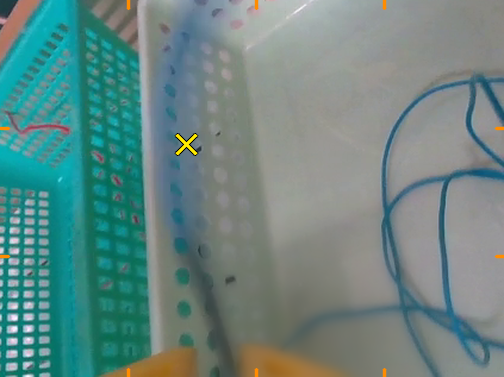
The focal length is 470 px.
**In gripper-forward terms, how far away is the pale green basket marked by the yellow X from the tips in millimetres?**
171 mm

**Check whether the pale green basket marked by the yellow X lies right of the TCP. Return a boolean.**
false

